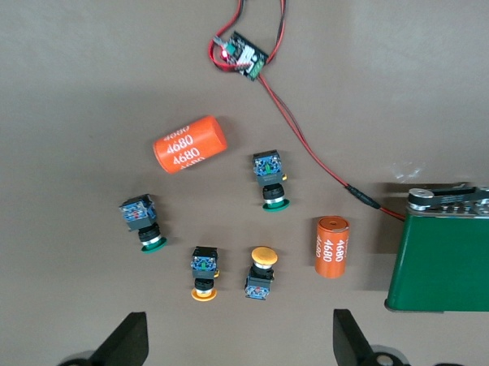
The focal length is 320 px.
<question>How should the TCP move, along its own three axes, to reach the orange cylinder at [201, 139]?</question>
<answer>6.3cm to the left; 11.3cm up; 22.2cm forward</answer>
<question>Give me the depth of the yellow cap at [264, 256].</question>
<answer>46.3cm</answer>
<question>pointing line of jaws within 3cm of the yellow cap at [264, 256]
Write 1 for yes and 0 for no.</question>
<answer>0</answer>
